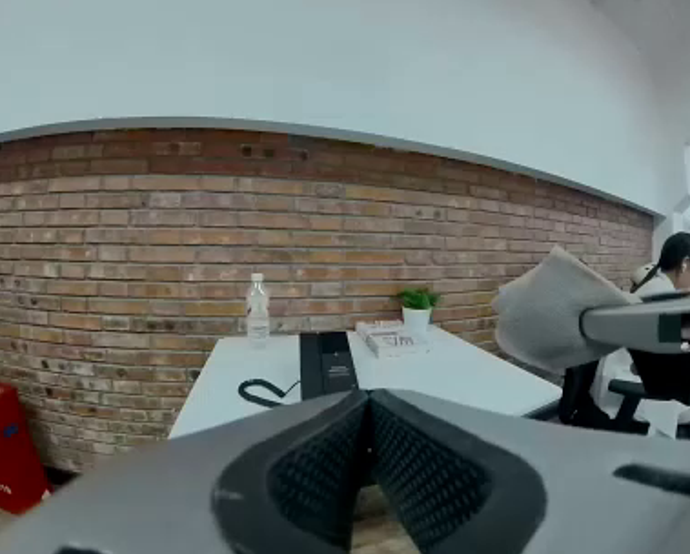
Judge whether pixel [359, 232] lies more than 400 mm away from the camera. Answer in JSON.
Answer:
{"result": true}
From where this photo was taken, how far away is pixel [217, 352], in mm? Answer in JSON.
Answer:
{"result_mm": 770}
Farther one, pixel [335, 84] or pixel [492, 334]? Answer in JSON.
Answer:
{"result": "pixel [492, 334]"}
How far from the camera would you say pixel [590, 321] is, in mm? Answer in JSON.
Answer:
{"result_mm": 167}
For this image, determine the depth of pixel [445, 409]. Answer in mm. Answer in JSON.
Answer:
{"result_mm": 93}
